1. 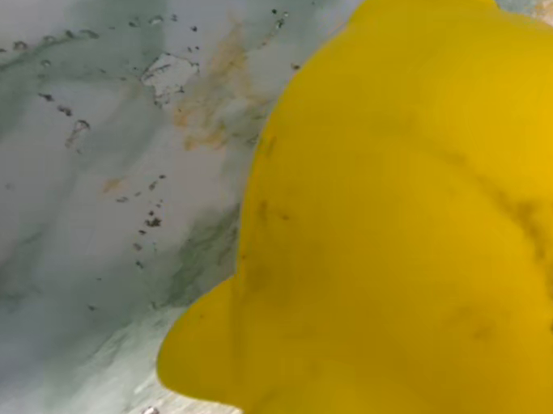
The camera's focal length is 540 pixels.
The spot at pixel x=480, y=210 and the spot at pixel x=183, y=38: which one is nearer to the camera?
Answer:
The spot at pixel x=480, y=210.
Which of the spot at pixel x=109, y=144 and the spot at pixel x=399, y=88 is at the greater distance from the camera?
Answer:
The spot at pixel x=109, y=144.
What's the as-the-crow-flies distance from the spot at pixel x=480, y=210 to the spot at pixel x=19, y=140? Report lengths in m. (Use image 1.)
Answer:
0.115 meters.
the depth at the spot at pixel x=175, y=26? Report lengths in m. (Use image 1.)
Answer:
0.159 meters.
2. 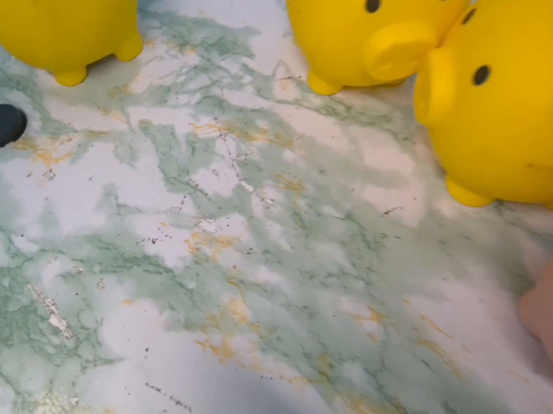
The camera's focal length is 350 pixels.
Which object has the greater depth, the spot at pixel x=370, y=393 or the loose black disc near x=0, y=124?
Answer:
The loose black disc near x=0, y=124.
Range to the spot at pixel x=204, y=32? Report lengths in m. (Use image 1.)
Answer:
0.160 meters.
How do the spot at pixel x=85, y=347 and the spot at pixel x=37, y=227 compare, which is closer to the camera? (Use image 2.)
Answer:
The spot at pixel x=85, y=347.
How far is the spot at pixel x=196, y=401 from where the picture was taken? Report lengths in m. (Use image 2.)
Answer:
0.167 meters.
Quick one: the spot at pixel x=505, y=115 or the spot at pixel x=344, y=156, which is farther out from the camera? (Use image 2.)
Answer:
The spot at pixel x=344, y=156.
